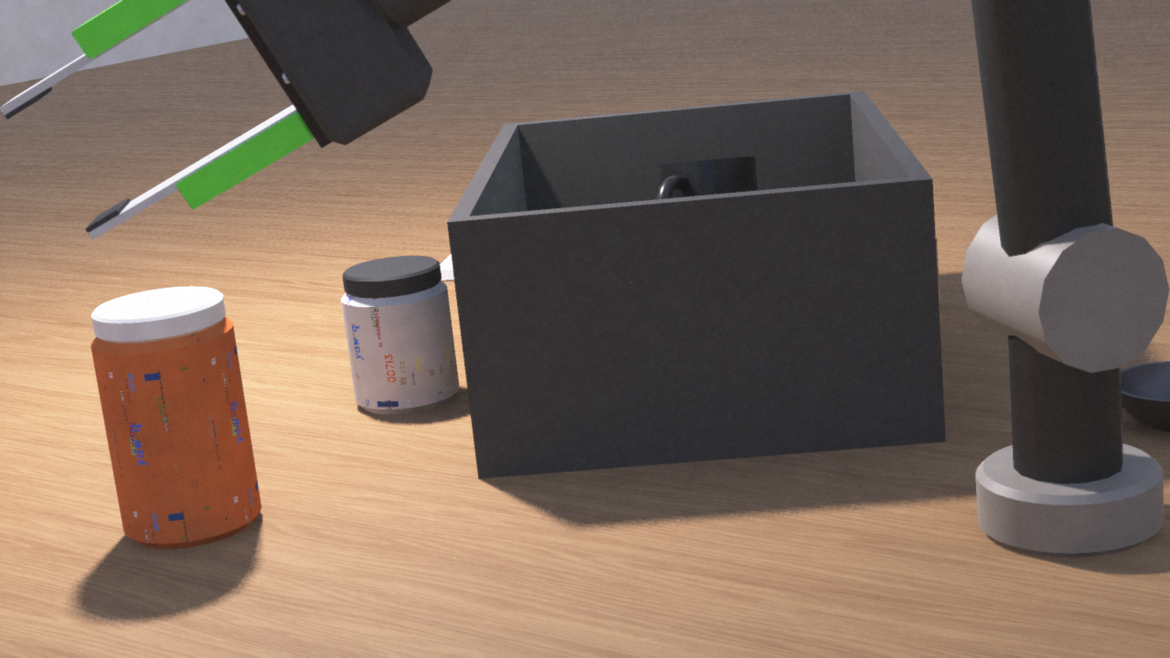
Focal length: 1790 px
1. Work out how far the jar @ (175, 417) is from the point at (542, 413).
0.23 metres
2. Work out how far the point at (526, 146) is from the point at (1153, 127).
0.97 metres
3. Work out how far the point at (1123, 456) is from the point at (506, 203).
0.54 metres
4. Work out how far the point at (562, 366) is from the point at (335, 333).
0.47 metres
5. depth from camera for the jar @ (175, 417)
1.06 metres
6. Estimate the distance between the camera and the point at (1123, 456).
0.98 metres
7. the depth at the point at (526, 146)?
1.49 metres
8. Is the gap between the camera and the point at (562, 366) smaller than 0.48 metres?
Nope
